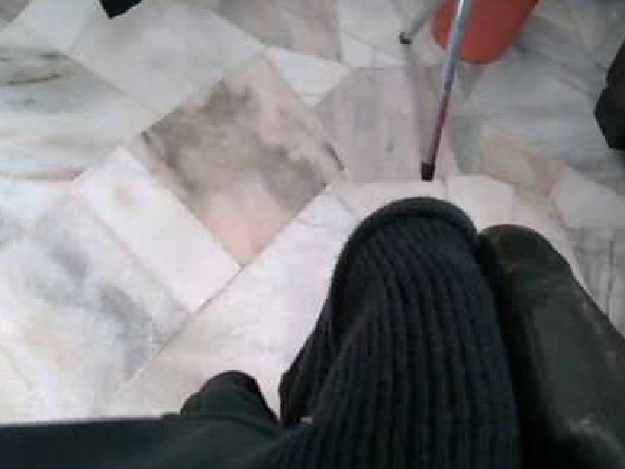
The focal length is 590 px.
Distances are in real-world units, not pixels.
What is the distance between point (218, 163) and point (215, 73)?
0.688 feet

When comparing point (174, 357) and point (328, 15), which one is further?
point (328, 15)

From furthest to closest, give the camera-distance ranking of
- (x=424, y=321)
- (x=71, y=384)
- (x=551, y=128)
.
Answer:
(x=551, y=128) → (x=71, y=384) → (x=424, y=321)

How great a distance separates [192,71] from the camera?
1083 millimetres

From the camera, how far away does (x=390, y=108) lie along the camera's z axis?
1122 millimetres

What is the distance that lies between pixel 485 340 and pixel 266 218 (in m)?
0.882

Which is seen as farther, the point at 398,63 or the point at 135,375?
the point at 398,63

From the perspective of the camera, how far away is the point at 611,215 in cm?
107.1

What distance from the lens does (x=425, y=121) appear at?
111.7 centimetres

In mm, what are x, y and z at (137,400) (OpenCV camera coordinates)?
(-223, 213, 761)

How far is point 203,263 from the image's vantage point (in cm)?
87.7

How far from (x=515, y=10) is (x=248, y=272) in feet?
2.432

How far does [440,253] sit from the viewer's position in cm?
6.6

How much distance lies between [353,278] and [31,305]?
0.828 m

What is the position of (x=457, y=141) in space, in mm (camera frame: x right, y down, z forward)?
(280, -177, 1106)

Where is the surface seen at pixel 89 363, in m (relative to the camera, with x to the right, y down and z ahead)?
(-0.286, 0.168, 0.776)

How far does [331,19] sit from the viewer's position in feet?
4.080

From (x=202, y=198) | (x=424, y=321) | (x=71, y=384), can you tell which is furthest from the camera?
(x=202, y=198)

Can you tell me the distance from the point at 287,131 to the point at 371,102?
18.8cm

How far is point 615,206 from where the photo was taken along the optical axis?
1.085m

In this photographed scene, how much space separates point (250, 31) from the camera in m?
1.176

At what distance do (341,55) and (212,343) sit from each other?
656 mm
